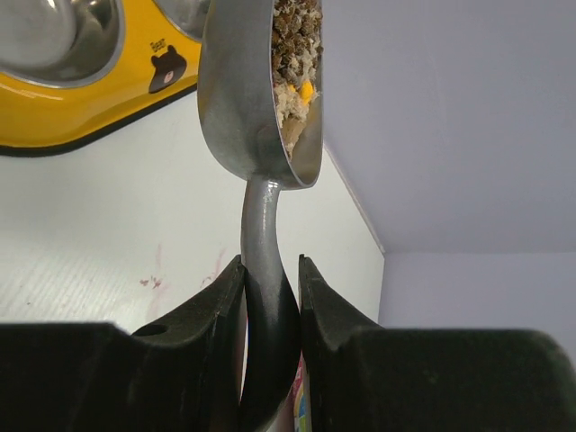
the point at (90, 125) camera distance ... 29.5 cm.
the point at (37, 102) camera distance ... 23.3 cm.
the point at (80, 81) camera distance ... 25.3 cm.
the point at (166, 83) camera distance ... 34.4 cm.
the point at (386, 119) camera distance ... 69.1 cm.
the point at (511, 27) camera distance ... 49.7 cm.
